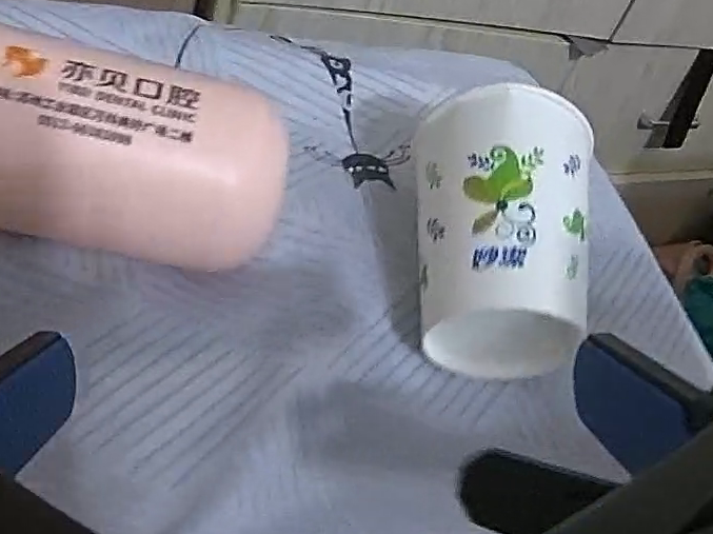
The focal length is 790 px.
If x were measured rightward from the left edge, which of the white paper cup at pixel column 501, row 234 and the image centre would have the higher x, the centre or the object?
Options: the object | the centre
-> the object
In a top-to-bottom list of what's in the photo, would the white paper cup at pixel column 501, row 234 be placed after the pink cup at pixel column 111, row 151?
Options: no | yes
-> yes
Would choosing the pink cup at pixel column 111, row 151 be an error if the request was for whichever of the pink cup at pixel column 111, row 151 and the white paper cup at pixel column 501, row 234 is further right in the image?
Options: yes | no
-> yes
